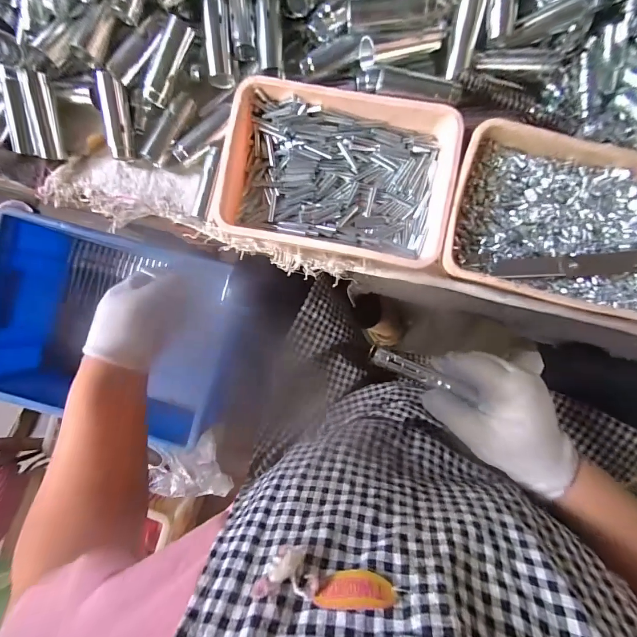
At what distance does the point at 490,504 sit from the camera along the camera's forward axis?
0.752 feet

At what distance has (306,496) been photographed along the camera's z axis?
230 mm

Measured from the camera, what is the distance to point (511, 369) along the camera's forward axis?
283 millimetres

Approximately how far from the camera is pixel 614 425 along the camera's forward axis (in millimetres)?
402

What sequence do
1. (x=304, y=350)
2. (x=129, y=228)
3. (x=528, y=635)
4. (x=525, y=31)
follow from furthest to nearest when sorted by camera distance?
1. (x=129, y=228)
2. (x=304, y=350)
3. (x=525, y=31)
4. (x=528, y=635)

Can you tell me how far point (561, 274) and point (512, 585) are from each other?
24.3 centimetres

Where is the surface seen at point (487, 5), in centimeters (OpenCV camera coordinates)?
(14.3, -26.4, 27.7)

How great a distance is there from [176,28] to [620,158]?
0.401 metres

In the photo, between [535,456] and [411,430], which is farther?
[411,430]

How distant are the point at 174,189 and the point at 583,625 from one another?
427 mm

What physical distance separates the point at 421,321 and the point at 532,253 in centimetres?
53.1

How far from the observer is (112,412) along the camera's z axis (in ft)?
1.016

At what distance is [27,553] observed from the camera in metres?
0.285

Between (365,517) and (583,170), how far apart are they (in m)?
0.343

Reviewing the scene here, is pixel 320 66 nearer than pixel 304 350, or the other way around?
pixel 320 66

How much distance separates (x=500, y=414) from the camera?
0.267 metres

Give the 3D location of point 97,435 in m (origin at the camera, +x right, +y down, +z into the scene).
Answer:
(-0.202, 0.107, 0.301)

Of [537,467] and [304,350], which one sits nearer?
[537,467]

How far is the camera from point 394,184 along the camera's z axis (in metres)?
0.314

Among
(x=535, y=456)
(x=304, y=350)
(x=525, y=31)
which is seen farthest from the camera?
(x=304, y=350)

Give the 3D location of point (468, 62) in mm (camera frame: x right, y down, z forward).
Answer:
(134, -229, 294)

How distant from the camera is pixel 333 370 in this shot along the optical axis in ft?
1.503

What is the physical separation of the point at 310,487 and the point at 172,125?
34.1 cm
